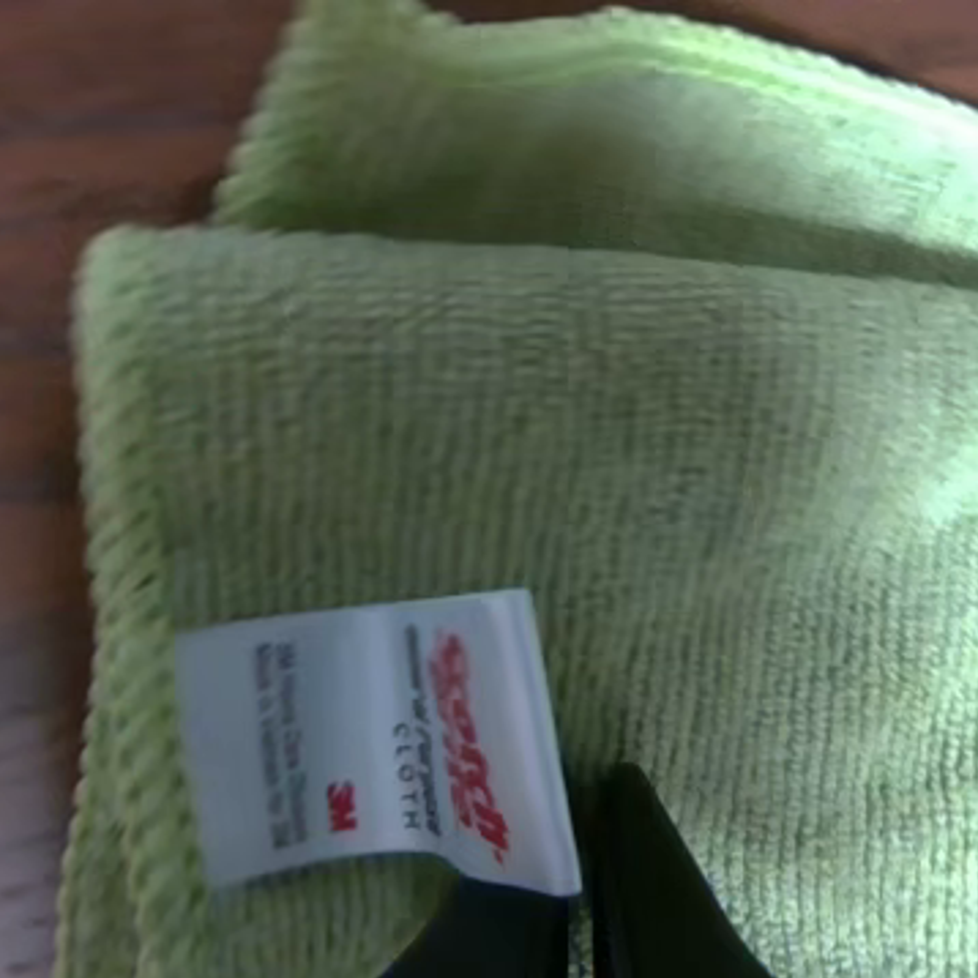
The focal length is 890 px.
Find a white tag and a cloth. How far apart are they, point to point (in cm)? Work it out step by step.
White tag: pixel (364, 711), depth ≈ 8.7 cm
Cloth: pixel (667, 329), depth ≈ 9.8 cm
Difference in the image plane ≈ 5.0 cm
Depth difference = 9.8 - 8.7 = 1.1 cm
Straight-line distance = sqrt(difference in the image plane^2 + depth difference^2) = sqrt(5.0^2 + 1.1^2) = 5.1 cm
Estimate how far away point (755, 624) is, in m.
0.10
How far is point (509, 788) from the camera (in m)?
0.09
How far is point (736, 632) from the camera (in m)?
0.10
